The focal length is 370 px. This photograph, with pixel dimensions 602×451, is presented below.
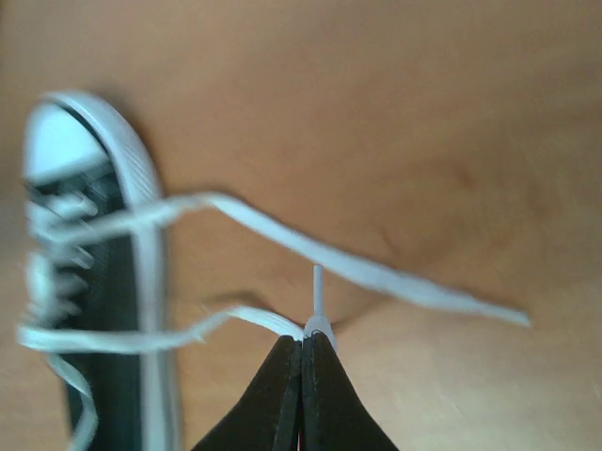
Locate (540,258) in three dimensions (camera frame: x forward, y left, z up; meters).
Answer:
(0.144, -0.094, -0.013)

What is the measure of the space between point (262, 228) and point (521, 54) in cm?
14.2

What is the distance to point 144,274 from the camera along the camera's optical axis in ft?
0.70

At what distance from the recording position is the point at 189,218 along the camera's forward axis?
22.4cm

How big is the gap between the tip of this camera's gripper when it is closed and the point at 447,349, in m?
0.09

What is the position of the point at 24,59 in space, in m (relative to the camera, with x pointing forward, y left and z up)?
(0.307, 0.233, 0.139)

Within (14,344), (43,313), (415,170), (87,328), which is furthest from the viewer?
(14,344)

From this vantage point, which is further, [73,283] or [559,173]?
[73,283]

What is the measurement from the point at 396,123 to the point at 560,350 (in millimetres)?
115

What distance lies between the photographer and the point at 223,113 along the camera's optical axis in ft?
0.70

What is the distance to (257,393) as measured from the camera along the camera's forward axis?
0.210 ft

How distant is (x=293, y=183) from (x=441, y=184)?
0.07 meters

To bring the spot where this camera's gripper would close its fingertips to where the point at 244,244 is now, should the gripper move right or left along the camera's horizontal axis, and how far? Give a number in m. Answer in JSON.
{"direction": "left", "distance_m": 0.033}

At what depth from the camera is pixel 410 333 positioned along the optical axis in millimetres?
166

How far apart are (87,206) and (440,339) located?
0.20 metres

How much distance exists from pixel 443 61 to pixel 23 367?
37.7 centimetres

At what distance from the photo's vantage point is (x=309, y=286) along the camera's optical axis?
0.19 meters

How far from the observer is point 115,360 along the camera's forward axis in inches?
8.13

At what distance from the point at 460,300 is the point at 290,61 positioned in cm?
14.5

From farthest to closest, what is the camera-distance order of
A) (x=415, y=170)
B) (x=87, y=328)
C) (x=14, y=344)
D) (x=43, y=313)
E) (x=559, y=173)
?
1. (x=14, y=344)
2. (x=87, y=328)
3. (x=43, y=313)
4. (x=415, y=170)
5. (x=559, y=173)

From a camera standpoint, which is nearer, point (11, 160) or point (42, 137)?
point (42, 137)

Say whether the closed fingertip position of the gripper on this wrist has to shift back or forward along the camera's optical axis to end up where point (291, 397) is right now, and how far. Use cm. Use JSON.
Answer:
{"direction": "back", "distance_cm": 2.7}

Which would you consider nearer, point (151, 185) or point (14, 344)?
point (151, 185)

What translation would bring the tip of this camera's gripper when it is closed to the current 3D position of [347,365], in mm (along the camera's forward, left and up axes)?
(84, -21, -35)

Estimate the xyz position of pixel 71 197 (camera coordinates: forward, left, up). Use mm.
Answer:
(216, 136, 16)

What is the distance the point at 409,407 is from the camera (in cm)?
16.6

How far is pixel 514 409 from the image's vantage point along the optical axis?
0.15m
